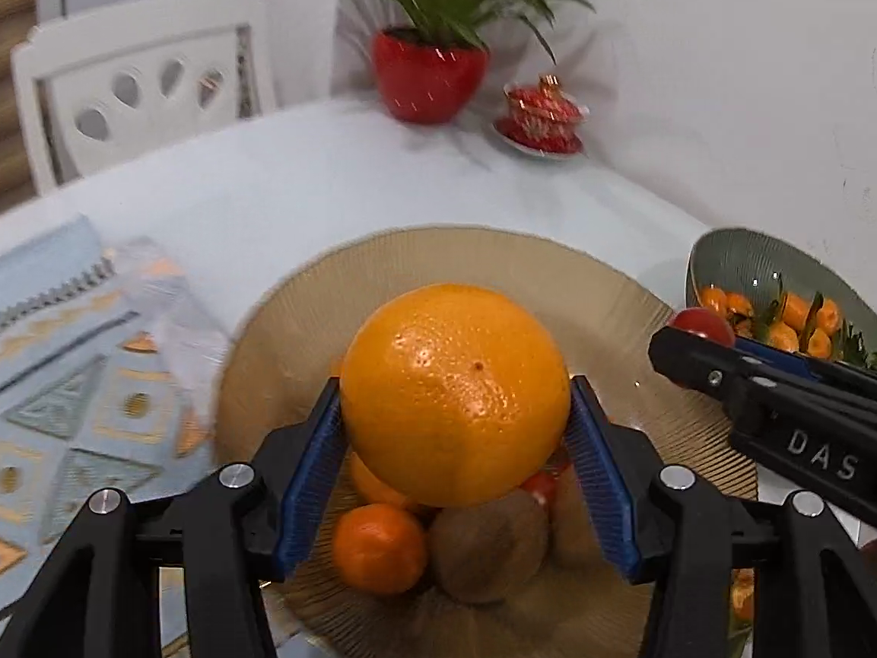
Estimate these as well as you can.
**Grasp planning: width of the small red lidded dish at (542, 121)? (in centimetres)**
9 cm

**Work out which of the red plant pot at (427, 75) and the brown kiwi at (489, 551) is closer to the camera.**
the brown kiwi

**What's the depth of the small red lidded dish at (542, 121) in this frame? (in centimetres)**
53 cm

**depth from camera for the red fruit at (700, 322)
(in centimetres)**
17 cm

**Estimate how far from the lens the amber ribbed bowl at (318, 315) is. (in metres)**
0.25 m

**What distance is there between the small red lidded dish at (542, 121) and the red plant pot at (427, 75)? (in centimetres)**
15 cm

